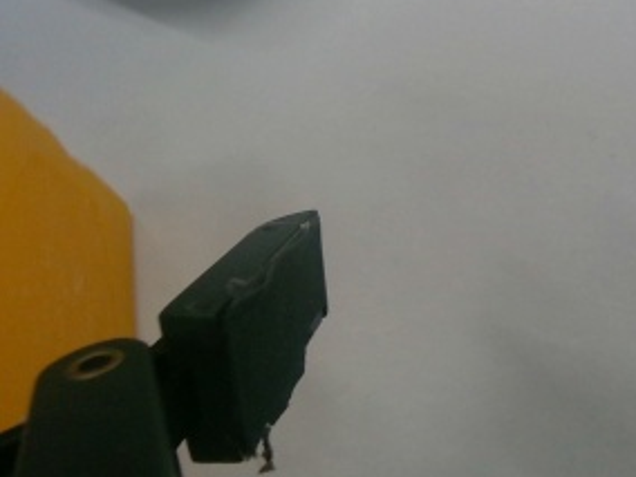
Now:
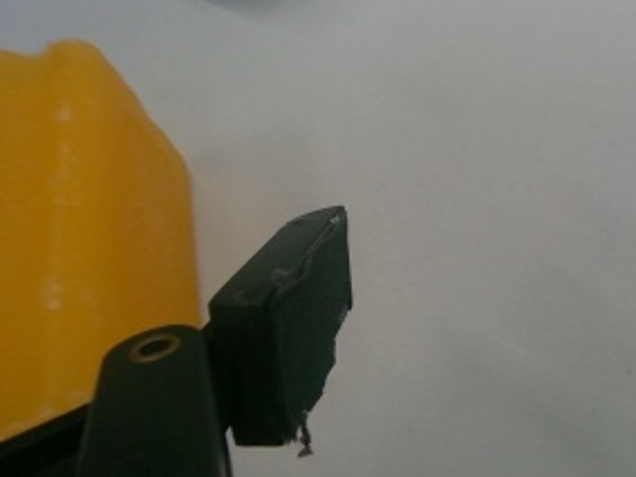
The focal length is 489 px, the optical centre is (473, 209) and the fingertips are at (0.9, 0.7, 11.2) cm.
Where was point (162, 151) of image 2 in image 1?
[88, 193]
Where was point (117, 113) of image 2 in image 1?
[19, 152]
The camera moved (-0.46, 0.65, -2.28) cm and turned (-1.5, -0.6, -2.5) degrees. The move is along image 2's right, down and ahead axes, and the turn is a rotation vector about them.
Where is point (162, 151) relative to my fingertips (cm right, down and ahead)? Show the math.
Same point in image 1: (88, 193)
Lens distortion: small
With the camera's turn undone = (88, 193) rotated by (1.5, 0.6, 2.5) degrees = (97, 164)
Parallax in x = 97 - 162 = -65 px
Pixels from centre = 97 - 473 = -376 px
Depth = (focal length * move right - pixels from centre * move ahead) / parallax = (489 * (-0.46) - (-376) * (-2.28)) / (-65) = (-224.94 - 857.28) / (-65) = -1082.22 / (-65) = 16.6 cm
Right of the camera = (x - centre x) * depth / focal length = (162 - 473) * 16.6 / 489 = -10.6 cm
Down from the camera = (y - centre y) * depth / focal length = (151 - 209) * 16.6 / 489 = -2.0 cm
Offset = (right, down, depth) - fingertips = (-10.6, -2.0, 16.6) - (0.9, 0.7, 11.2) = (-11.5, -2.7, 5.4) cm
Between the fingers? no
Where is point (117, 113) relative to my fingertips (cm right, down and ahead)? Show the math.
Same point in image 1: (19, 152)
Lens distortion: small
With the camera's turn undone = (19, 152) rotated by (1.5, 0.6, 2.5) degrees = (30, 120)
Parallax in x = 30 - 117 = -87 px
Pixels from centre = 30 - 473 = -443 px
Depth = (focal length * move right - pixels from centre * move ahead) / parallax = (489 * (-0.46) - (-443) * (-2.28)) / (-87) = (-224.94 - 1010.04) / (-87) = -1234.98 / (-87) = 14.2 cm
Right of the camera: about -10.5 cm
Down from the camera: about -2.9 cm
Offset = (right, down, depth) - fingertips = (-10.5, -2.9, 14.2) - (0.9, 0.7, 11.2) = (-11.4, -3.6, 3.0) cm
Between the fingers? no
